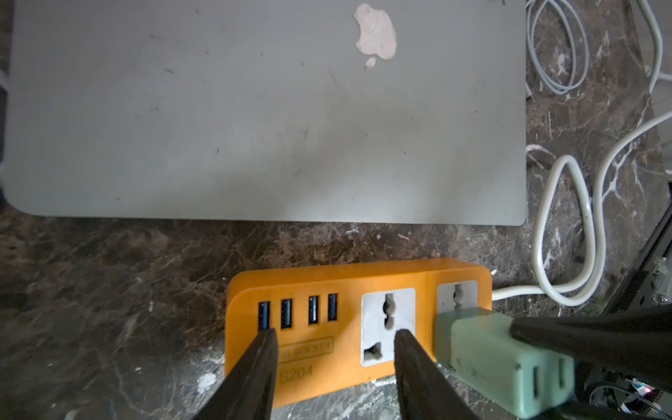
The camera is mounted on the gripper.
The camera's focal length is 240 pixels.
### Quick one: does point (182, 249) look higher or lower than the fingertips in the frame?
higher

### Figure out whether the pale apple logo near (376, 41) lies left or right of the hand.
right

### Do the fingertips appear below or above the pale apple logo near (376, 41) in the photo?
below

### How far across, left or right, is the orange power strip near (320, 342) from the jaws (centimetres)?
left: 0.6

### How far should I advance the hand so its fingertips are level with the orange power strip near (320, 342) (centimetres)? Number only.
0.8

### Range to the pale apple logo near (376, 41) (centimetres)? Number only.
14.2

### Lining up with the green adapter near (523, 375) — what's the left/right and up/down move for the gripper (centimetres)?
right: 7.6, down: 0.9

